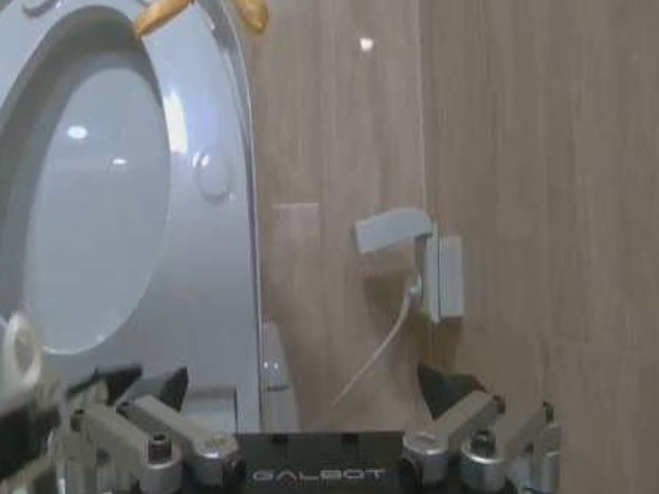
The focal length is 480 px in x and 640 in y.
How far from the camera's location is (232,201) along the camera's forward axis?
0.458 meters

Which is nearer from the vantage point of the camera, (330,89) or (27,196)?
(27,196)

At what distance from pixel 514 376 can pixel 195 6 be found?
0.477m

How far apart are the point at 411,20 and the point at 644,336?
1.944 ft

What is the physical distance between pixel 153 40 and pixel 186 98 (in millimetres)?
78

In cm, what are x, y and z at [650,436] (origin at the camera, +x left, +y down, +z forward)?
(-22.4, 9.9, 35.7)

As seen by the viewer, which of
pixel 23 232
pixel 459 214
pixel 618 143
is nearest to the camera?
pixel 618 143

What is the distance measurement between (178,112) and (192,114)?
0.015 metres

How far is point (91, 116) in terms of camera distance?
0.549 meters

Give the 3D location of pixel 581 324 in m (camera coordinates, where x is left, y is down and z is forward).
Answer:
(-0.213, 0.049, 0.430)

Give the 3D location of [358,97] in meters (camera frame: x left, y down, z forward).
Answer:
(-0.047, -0.192, 0.821)

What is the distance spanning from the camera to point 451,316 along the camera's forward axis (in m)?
0.689

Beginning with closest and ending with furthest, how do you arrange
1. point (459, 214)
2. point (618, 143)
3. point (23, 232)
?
point (618, 143) → point (23, 232) → point (459, 214)

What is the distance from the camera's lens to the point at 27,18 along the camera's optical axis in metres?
0.528

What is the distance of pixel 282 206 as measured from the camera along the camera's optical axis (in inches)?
31.62

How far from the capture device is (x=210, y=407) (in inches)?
18.38

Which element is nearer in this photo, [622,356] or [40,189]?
[622,356]

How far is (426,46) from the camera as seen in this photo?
79.5cm

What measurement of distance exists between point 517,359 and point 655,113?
0.820 feet

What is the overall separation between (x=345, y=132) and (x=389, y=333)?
25.9 cm

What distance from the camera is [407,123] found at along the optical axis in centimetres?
81.6

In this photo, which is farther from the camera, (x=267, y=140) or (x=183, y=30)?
(x=267, y=140)

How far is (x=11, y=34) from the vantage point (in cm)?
52.1
